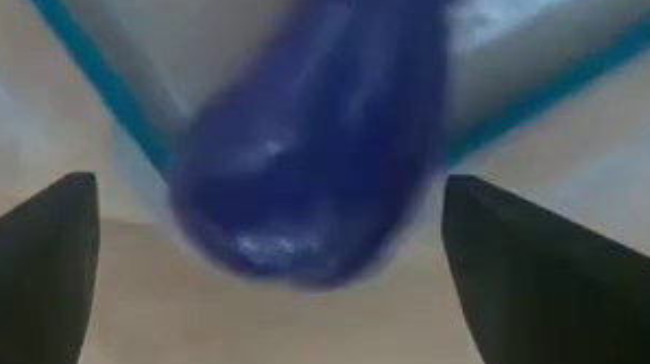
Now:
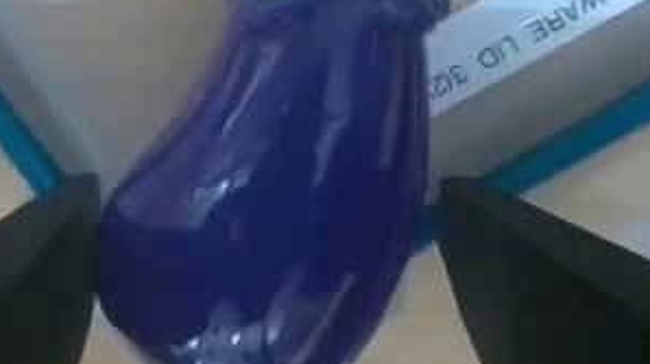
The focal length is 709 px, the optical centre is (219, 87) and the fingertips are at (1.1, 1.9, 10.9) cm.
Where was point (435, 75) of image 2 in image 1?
[465, 22]
